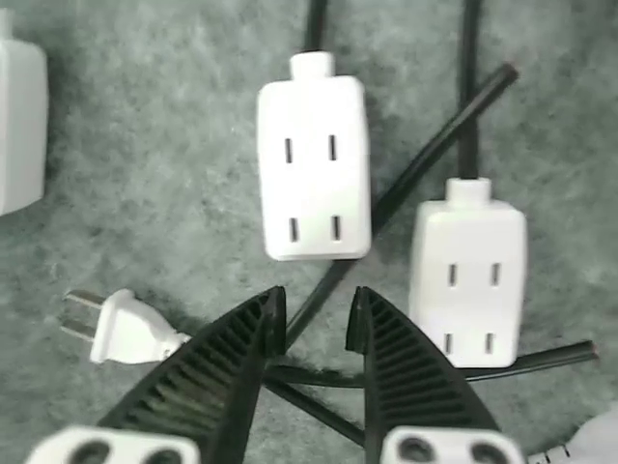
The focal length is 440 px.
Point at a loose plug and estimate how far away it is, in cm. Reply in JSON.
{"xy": [121, 324], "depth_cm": 16.1}
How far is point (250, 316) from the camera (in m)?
0.111
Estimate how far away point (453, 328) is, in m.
0.148
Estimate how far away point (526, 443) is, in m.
0.167
